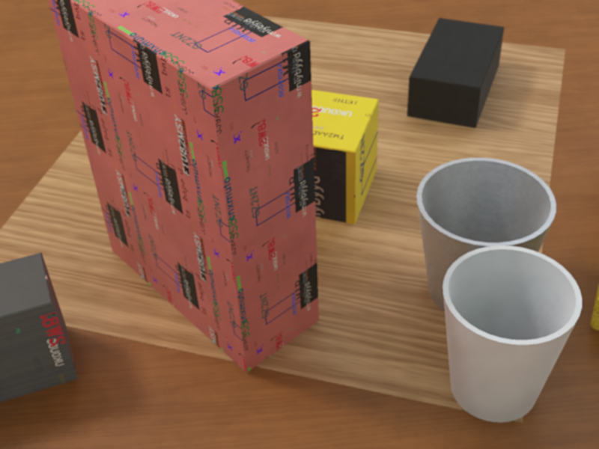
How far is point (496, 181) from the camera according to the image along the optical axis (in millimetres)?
556

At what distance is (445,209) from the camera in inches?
22.27

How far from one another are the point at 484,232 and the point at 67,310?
29.0 centimetres

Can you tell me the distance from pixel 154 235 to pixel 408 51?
15.01 inches

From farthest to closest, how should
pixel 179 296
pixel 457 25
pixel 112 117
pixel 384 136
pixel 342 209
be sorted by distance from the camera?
1. pixel 457 25
2. pixel 384 136
3. pixel 342 209
4. pixel 179 296
5. pixel 112 117

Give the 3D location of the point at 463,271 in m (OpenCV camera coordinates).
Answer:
(0.094, 0.027, 0.483)

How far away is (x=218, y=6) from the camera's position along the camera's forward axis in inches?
17.65

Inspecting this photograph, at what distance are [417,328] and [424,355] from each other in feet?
0.07

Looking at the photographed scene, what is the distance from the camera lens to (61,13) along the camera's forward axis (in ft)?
1.57

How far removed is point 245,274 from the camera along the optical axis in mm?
477

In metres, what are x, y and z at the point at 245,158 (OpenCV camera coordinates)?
(-0.027, -0.034, 0.429)

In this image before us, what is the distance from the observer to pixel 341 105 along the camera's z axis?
0.63 meters

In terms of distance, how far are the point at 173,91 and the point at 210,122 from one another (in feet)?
0.10

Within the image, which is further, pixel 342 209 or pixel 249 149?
pixel 342 209

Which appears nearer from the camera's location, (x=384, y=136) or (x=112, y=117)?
(x=112, y=117)

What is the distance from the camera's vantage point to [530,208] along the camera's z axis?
0.55 meters

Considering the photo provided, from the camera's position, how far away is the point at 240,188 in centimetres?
43.8
